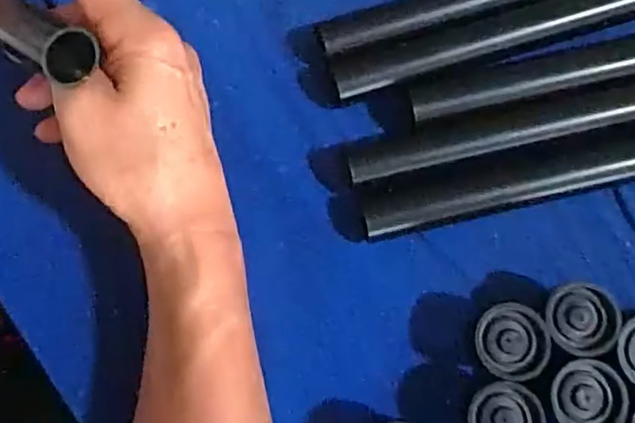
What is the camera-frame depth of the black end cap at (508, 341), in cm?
30.0
